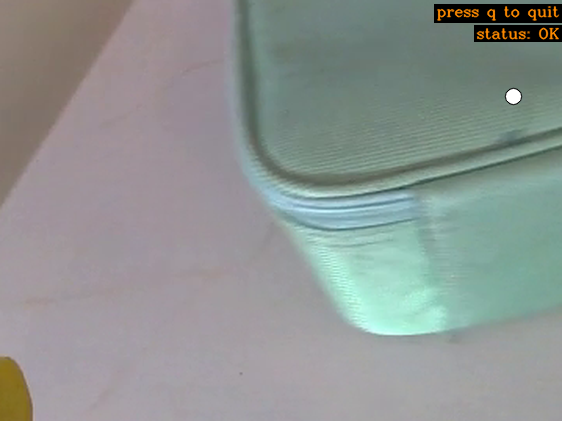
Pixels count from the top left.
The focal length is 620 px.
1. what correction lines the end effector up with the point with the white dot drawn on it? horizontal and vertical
Right: 5.1 centimeters, then up: 0.9 centimeters.
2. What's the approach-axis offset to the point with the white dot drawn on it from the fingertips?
Approx. 9.9 centimeters.
